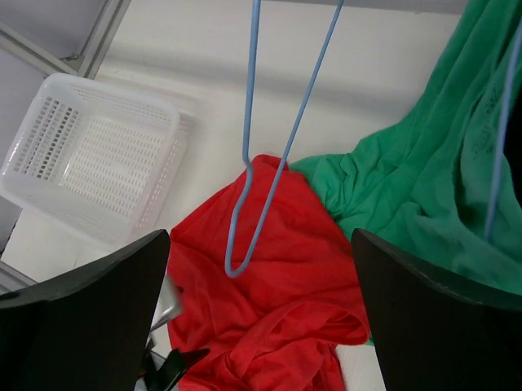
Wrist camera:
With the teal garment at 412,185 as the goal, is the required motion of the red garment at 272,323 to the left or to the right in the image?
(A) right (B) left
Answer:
A
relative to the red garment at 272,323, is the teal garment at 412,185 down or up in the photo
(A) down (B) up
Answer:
B
